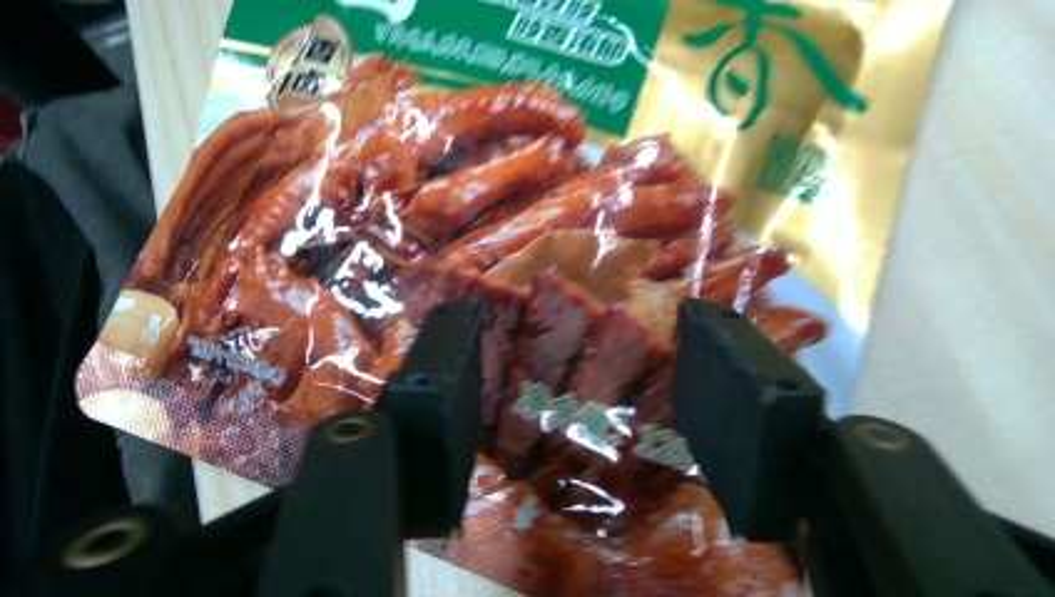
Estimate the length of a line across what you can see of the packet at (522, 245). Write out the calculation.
True size ~ 15.8 cm
Endpoints: (189, 163), (866, 330)
Size in pixels = sqrt((866 - 189)**2 + (330 - 163)**2) = 697 px
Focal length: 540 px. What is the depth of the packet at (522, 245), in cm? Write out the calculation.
Depth = focal length * true size / size in pixels = 540 * 15.8 / 697 = 12.2 cm
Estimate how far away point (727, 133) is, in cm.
11.7
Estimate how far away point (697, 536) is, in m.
0.103
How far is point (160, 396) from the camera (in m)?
0.120
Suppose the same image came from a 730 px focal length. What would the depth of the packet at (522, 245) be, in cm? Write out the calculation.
Depth = focal length * true size / size in pixels = 730 * 15.8 / 697 = 16.5 cm
